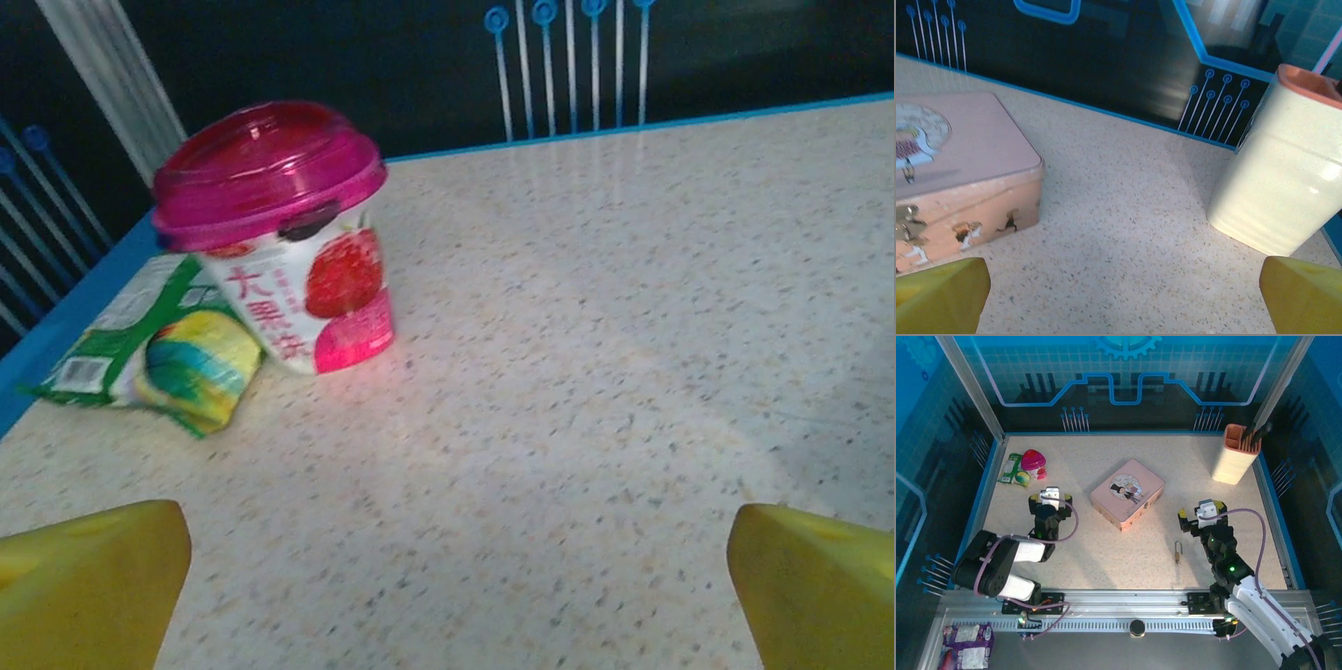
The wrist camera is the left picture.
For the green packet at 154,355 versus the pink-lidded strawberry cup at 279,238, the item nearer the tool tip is the pink-lidded strawberry cup.
